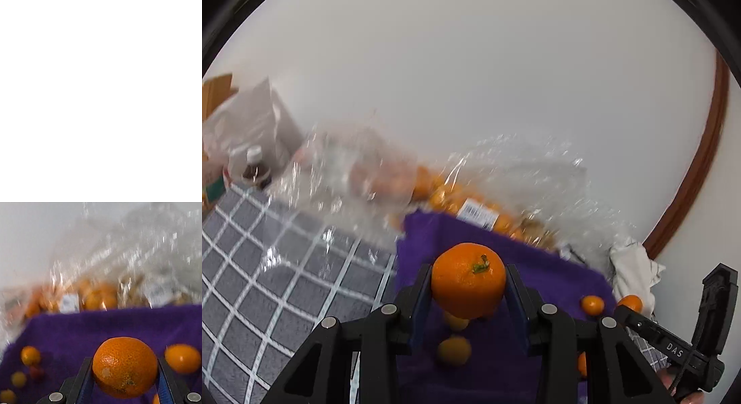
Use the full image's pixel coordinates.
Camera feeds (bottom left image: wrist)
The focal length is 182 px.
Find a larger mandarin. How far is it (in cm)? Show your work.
Position in the image: (125, 367)
Endpoints: (91, 368), (158, 368)
Size in pixels = 158 − 91 = 67 px
Real size ≈ 4.0 cm
Depth = focal length × real size / size in pixels = 182 × 4.0 / 67 = 10.9 cm
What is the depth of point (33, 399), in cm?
21.2
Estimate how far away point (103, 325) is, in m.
0.271
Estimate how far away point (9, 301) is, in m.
0.372
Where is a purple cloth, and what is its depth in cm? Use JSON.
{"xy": [121, 325], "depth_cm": 26.2}
